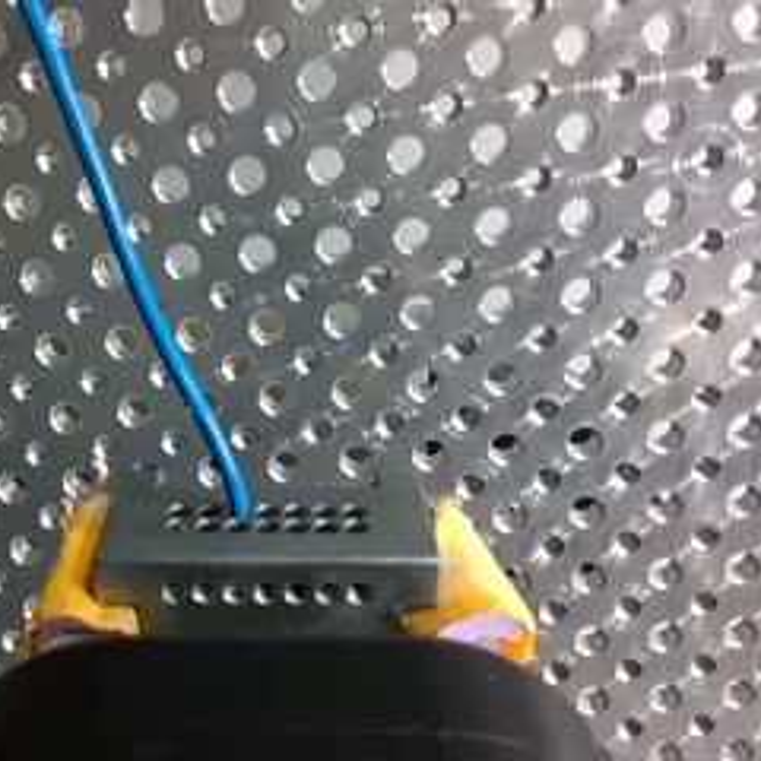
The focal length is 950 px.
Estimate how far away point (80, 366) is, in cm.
26.3
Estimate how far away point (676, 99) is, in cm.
22.6
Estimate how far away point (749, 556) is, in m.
0.260
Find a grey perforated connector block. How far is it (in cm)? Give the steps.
Location: (315, 569)
Edge pixels: (100, 553), (436, 558)
Size in pixels = √((436 - 100)² + (558 - 553)²) = 336 px
Real size ≈ 4.0 cm
Distance = focal length · real size / size in pixels = 950 · 4.0 / 336 = 11.3 cm
